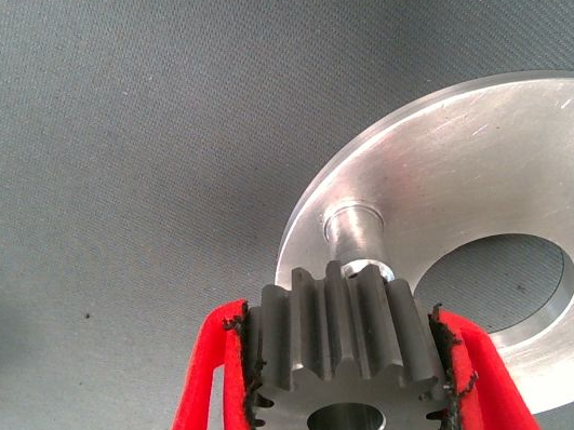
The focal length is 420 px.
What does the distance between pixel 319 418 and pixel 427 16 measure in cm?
9.2

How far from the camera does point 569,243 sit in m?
0.121

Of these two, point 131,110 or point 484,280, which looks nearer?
point 131,110

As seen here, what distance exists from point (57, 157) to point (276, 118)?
0.202ft

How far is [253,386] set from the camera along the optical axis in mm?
75

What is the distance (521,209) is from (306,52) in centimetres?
7.2

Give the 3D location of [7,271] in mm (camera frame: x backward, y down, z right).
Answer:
(-139, 19, -92)

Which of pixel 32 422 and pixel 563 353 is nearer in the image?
pixel 563 353

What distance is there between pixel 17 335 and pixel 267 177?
11.4 centimetres

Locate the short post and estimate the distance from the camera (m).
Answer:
(352, 237), 0.105 m

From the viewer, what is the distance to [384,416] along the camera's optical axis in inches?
3.17

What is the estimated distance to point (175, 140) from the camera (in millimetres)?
114

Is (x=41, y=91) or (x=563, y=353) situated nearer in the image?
(x=41, y=91)

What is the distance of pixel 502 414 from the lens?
0.220 feet

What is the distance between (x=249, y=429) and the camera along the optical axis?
0.221ft

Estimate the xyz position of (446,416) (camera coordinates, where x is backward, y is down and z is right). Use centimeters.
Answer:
(-8.0, 3.9, 3.1)

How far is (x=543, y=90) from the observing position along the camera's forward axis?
0.322 feet

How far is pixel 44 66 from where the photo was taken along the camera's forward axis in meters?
0.104
